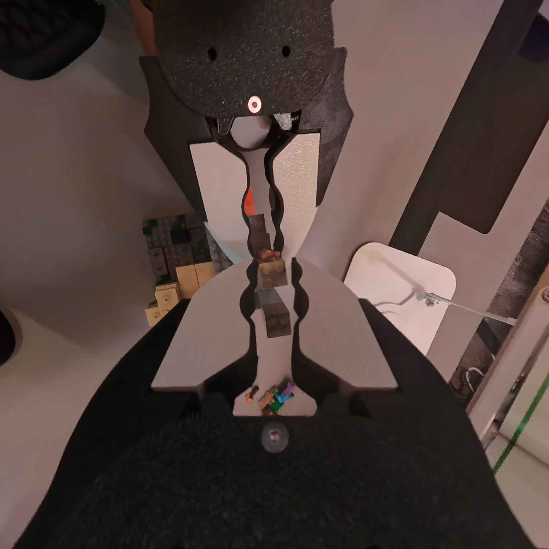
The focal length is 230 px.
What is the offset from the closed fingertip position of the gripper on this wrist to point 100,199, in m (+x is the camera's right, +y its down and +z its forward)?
(-0.193, -0.075, 0.111)

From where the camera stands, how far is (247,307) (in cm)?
9.8

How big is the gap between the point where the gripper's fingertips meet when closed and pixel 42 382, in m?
0.344

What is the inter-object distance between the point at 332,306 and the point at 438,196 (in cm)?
31.7

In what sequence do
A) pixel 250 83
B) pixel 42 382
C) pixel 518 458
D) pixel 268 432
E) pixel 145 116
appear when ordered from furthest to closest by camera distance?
pixel 42 382
pixel 145 116
pixel 518 458
pixel 250 83
pixel 268 432

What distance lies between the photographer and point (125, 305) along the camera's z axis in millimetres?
279

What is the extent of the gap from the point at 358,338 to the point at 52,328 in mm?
352

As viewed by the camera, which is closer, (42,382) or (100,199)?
(100,199)

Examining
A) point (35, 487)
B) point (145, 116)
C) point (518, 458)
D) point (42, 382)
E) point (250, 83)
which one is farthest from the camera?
point (35, 487)

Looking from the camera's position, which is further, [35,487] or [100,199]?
[35,487]

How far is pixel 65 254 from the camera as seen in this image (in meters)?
0.260

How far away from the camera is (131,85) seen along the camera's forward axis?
9.42 inches

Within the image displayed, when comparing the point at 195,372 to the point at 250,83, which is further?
the point at 250,83

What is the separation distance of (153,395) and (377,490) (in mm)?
55

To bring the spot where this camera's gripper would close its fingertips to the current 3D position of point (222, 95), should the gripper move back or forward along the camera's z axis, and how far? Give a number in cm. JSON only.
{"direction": "back", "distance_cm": 4.4}

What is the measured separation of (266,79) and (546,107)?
44.2 cm

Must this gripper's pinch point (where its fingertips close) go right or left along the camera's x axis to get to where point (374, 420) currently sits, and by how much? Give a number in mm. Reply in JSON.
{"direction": "right", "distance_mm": 23}

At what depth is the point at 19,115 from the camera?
23.1cm

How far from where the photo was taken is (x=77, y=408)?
29.3cm

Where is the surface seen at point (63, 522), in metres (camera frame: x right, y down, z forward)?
(-0.036, 0.042, 0.039)

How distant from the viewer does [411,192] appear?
0.995 feet

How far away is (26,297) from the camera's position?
0.262 meters

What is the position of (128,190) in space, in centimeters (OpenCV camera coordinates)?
(-16.3, -9.4, 25.7)

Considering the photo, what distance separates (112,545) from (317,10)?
0.162 metres

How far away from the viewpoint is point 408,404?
0.059 meters

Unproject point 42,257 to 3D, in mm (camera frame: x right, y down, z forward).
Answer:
(-259, -19, 257)

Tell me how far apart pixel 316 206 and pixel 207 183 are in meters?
0.065
